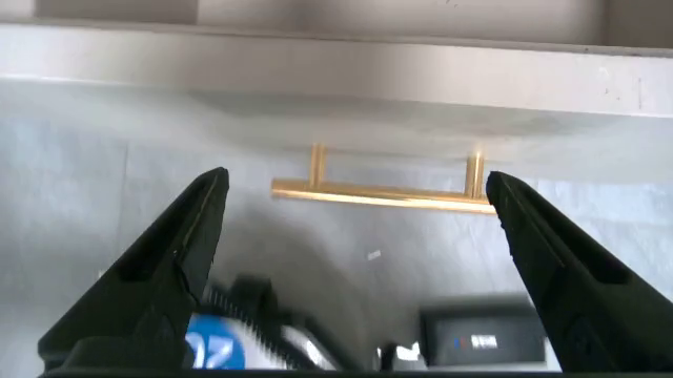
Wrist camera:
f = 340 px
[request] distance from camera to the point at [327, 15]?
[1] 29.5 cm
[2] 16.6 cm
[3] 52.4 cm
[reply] [1]
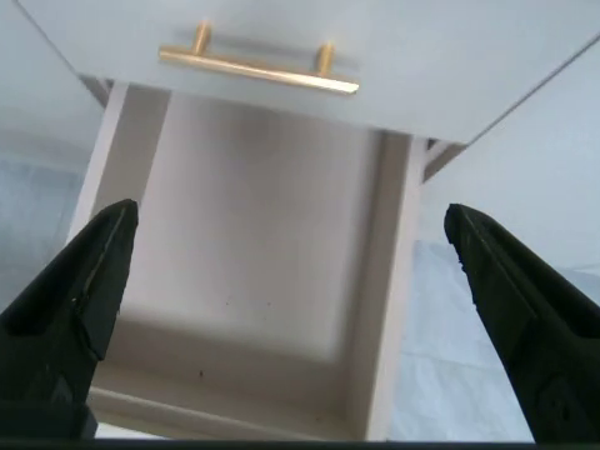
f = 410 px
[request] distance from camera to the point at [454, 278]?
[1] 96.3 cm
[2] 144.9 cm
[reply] [1]
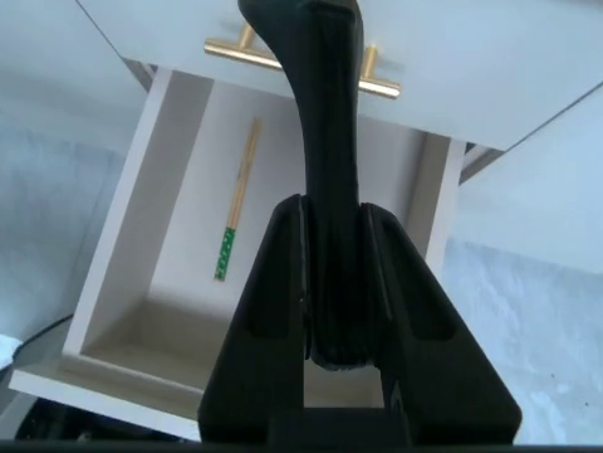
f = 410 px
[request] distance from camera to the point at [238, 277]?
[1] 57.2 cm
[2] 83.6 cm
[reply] [1]
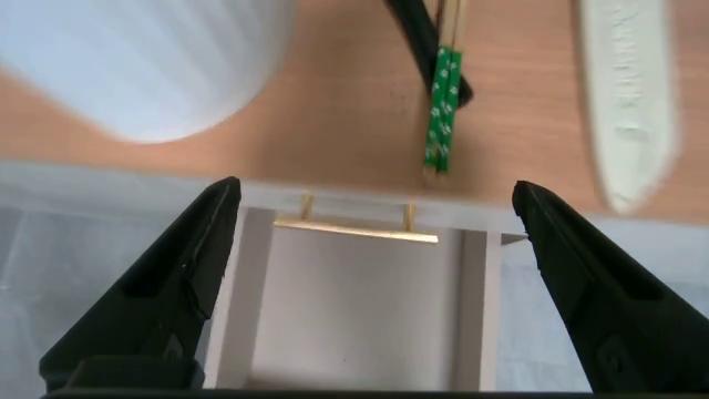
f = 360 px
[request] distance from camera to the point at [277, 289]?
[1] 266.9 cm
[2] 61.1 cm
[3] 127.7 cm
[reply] [2]
